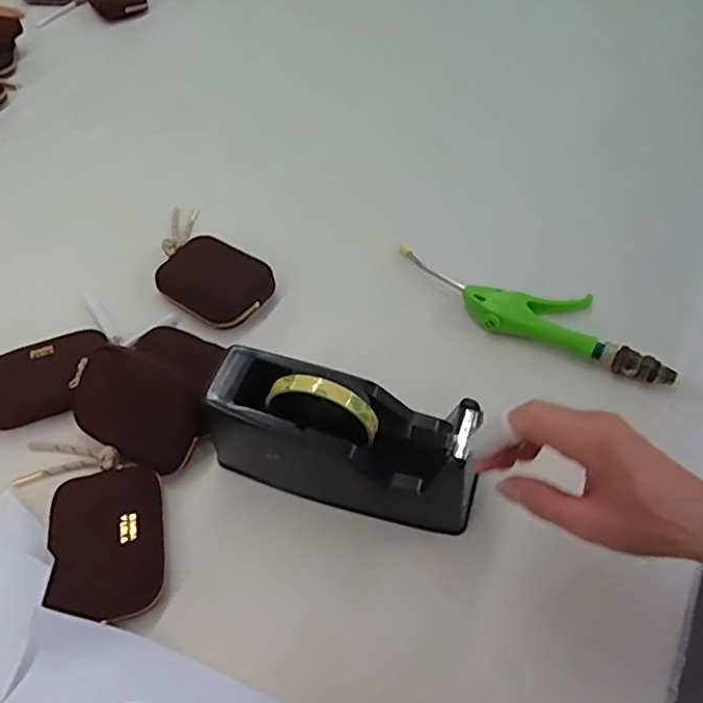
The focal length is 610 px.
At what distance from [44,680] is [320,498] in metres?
0.219

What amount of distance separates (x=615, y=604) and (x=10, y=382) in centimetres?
51.9

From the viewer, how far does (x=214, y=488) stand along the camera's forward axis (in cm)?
48.5

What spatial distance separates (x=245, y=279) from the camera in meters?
0.591

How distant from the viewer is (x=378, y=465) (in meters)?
0.433

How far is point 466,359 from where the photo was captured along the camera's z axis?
0.570 meters

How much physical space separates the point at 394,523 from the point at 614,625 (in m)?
0.163

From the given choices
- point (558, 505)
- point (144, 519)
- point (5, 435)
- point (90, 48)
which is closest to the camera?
point (558, 505)

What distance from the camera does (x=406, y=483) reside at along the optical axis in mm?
430

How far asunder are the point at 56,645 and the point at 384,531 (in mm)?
238

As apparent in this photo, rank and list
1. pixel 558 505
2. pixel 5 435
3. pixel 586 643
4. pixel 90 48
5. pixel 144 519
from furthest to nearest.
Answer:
pixel 90 48
pixel 5 435
pixel 144 519
pixel 586 643
pixel 558 505

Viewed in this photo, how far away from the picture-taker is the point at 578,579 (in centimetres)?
41.4

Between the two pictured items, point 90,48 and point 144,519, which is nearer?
point 144,519

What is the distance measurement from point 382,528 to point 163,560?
6.48 inches

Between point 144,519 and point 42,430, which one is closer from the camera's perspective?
point 144,519

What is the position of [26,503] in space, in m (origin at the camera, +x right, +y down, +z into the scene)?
(-0.263, 0.123, 0.488)

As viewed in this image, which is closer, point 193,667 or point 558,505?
point 558,505

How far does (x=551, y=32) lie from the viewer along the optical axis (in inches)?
49.59

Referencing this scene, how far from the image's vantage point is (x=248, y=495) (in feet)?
1.579

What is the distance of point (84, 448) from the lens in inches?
20.24

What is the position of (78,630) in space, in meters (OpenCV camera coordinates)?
(-0.185, 0.189, 0.404)

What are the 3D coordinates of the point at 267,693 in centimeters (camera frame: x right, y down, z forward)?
(-5.6, 22.8, 40.0)

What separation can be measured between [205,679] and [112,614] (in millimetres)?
79
